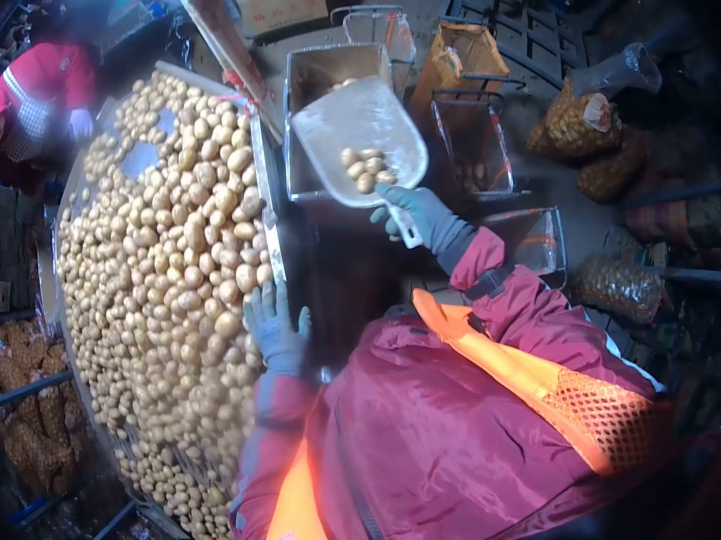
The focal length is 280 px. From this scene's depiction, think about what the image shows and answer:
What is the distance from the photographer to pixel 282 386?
1.350 ft

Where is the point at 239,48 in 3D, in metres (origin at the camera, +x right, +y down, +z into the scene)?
(-0.210, -0.398, 0.340)

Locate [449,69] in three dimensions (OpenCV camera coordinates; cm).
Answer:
(28.6, -60.9, 65.2)

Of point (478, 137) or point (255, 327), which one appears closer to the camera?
point (255, 327)

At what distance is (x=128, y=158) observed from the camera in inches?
23.56

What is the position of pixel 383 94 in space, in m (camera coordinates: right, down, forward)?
(0.048, -0.328, 0.444)

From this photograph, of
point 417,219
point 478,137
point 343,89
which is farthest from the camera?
point 478,137

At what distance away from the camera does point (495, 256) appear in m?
0.350

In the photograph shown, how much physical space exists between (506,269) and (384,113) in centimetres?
34.5

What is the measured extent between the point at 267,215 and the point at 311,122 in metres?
0.206

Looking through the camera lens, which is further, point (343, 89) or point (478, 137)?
point (478, 137)

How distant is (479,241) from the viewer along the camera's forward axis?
0.352 metres

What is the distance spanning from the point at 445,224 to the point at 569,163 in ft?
4.885

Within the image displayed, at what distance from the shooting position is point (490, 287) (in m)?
0.361

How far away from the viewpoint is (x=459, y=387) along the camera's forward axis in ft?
0.668

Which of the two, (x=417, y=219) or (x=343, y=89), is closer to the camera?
(x=417, y=219)

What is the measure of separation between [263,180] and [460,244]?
408mm

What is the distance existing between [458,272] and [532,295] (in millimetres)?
112

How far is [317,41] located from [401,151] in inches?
59.16

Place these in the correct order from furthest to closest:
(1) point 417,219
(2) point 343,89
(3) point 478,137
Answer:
(3) point 478,137 → (2) point 343,89 → (1) point 417,219

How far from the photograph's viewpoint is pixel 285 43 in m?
1.264

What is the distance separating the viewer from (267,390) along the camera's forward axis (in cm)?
40.1

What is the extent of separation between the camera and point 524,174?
124.1cm
